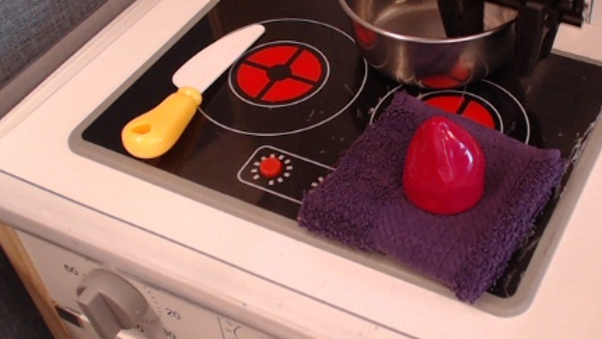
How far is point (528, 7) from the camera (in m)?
0.453
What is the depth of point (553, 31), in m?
0.482
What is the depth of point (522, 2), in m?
0.457
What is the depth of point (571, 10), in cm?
44.9
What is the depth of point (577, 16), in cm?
45.1
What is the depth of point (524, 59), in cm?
47.6
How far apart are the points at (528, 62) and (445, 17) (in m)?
0.056
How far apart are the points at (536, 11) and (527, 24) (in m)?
0.011
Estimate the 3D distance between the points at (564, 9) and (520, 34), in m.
0.029
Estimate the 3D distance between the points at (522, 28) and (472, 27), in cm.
5.2
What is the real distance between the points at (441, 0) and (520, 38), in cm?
5.2
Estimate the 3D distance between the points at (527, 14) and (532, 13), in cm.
0.4
